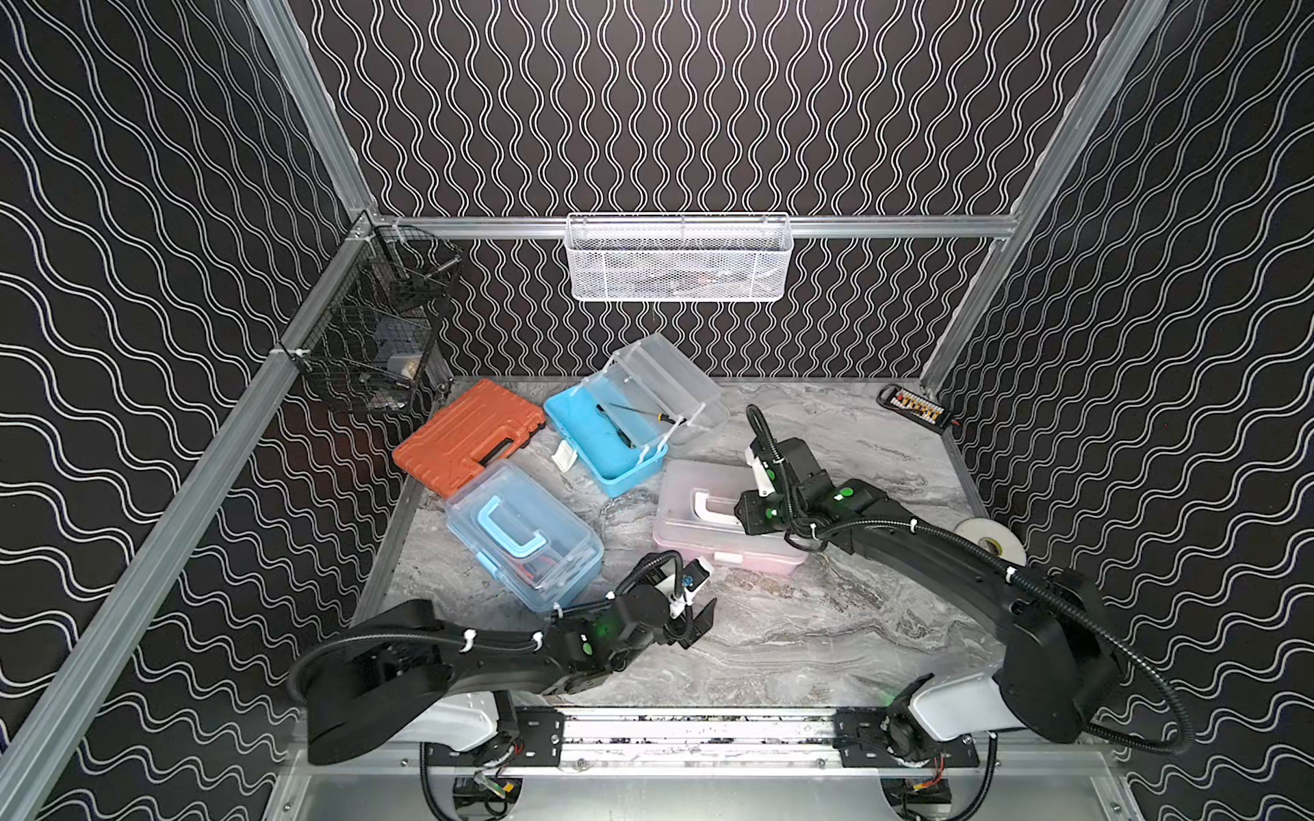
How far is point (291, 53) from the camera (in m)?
0.73
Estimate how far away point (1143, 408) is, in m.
0.69
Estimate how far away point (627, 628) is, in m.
0.60
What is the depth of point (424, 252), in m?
1.01
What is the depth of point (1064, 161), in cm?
84.2
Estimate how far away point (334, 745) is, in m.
0.41
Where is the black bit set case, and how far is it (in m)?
(907, 403), 1.164 m
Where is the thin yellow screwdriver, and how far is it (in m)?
(661, 417), 1.042 m
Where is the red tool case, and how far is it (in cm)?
(496, 421), 107.8 cm
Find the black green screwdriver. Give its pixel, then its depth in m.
(603, 411), 1.060 m
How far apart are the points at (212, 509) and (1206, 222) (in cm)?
121.4
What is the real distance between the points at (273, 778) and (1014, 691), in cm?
94.8
